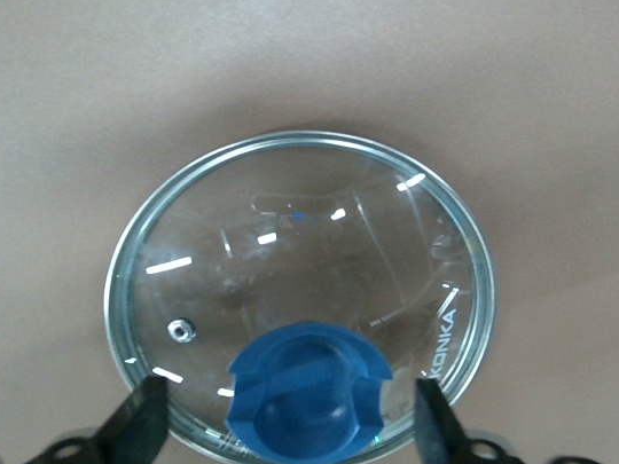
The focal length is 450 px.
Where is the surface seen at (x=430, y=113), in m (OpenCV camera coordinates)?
(0.048, -0.047, 0.175)

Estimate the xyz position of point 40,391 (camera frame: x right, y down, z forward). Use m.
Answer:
(-0.125, 0.074, 0.211)

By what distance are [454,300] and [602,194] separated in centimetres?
8.0

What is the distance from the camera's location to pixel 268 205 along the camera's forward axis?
0.607 feet

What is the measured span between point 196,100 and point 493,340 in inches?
6.83

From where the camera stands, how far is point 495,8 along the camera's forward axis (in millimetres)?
163

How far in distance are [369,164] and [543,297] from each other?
0.11m

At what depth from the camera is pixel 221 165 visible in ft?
0.58

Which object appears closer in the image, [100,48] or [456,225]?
[100,48]

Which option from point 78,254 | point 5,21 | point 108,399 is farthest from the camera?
point 108,399

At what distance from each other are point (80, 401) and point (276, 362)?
12.3 cm

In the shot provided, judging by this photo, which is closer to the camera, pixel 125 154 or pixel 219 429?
pixel 125 154

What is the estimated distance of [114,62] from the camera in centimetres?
16.3

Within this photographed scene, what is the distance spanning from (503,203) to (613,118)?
0.183 feet

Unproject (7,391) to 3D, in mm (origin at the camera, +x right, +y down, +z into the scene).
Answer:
(-140, 74, 210)

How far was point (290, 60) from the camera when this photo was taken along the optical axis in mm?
166

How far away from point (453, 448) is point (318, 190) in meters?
0.11

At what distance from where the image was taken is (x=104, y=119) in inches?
6.70

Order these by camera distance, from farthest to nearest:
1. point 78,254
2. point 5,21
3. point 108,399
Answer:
1. point 108,399
2. point 78,254
3. point 5,21

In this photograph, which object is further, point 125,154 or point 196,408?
point 196,408

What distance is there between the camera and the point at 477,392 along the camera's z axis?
224 millimetres

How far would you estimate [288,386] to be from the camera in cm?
15.3

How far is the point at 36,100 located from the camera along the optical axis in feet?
0.55
